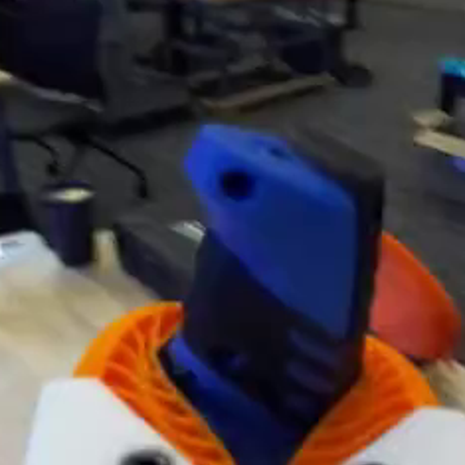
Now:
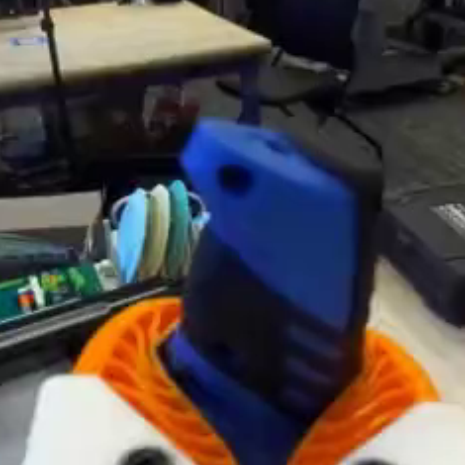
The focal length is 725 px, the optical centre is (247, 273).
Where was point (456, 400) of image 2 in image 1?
hidden
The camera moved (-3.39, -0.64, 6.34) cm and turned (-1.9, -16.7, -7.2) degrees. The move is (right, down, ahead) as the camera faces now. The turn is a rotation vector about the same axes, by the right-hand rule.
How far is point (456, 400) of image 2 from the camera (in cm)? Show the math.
In image 1: hidden, so can't triangulate
Depth: about 67.1 cm
